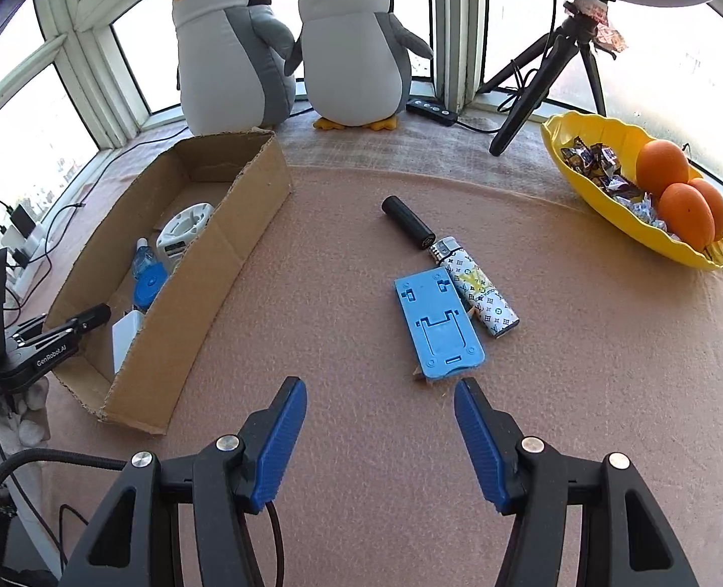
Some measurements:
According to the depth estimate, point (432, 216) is 24.9cm from the camera.
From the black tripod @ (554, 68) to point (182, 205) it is 42.1cm.
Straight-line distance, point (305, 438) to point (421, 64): 46.0cm.
